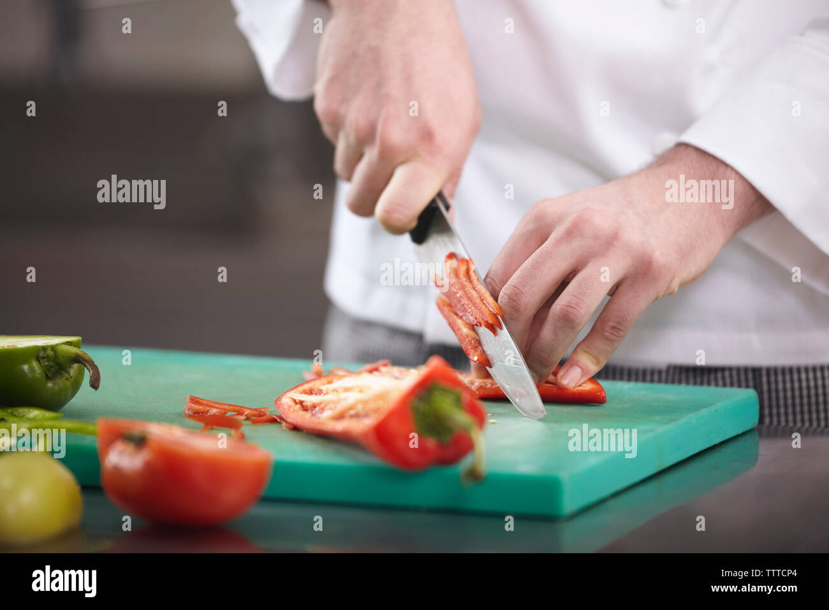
Need depth of the halved red bell pepper at pixel <395, 414> from the camera. (in cm)

59.4 centimeters.

Farther one, point <586, 293> or the tomato slice?

Point <586, 293>.

In this picture, how far from the camera is point <400, 494>, in cm?

63.1 centimeters.

camera to point <547, 271> distance pls
(in cm)

76.6 centimeters.

need distance the tomato slice at pixel <179, 471> to point <586, 293>
(in cm)

29.1 centimeters.

Give me the range from the camera to point <411, 431>. (in cm)

60.3 centimeters.

